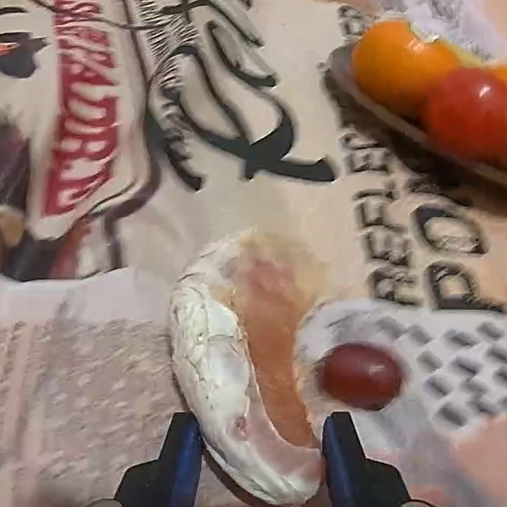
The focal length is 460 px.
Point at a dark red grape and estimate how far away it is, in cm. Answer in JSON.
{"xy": [359, 378], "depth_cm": 14.3}
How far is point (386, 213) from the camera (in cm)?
20.2
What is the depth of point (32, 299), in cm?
15.1
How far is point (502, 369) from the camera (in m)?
0.167
